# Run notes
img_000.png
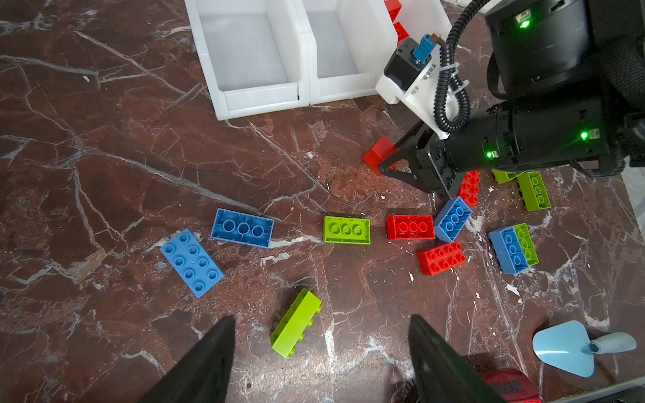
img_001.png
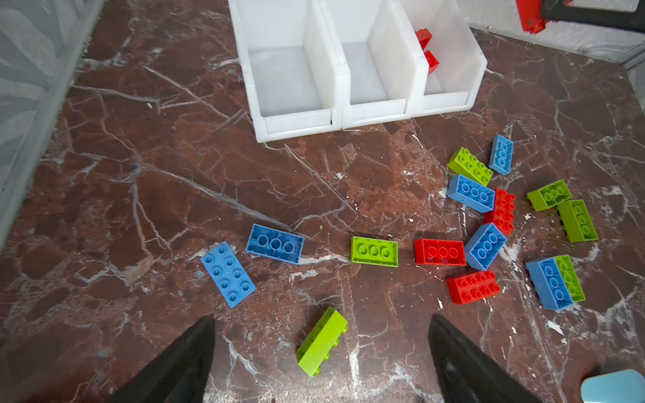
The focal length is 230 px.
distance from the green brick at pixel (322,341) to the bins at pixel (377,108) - 29.3cm.
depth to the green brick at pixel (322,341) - 24.6cm.
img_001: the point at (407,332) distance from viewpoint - 29.6cm.
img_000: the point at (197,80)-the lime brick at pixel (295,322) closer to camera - The lime brick at pixel (295,322).
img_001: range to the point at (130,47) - 33.2cm.
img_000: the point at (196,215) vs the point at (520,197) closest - The point at (196,215).
